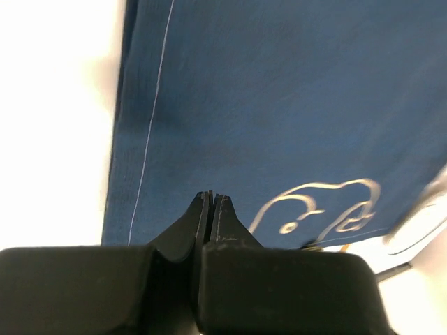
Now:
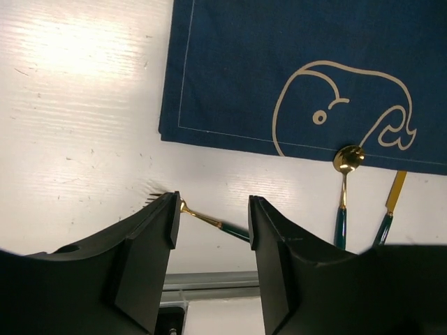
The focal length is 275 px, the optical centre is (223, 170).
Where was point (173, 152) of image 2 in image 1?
hidden
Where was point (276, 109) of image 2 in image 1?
hidden
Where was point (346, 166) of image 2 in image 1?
hidden
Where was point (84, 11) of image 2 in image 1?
out of view
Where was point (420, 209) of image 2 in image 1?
hidden
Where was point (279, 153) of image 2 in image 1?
hidden
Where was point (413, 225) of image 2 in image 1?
hidden
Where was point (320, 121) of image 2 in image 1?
[287, 230]
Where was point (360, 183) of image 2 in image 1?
hidden
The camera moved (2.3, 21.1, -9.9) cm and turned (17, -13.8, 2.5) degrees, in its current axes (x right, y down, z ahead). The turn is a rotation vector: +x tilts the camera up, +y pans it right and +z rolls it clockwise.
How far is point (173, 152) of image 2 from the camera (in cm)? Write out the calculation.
Same point in image 1: hidden, so can't triangulate
Depth: about 32.1 cm
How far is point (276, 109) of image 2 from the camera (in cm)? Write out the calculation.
Same point in image 1: hidden, so can't triangulate
Depth: about 32.9 cm
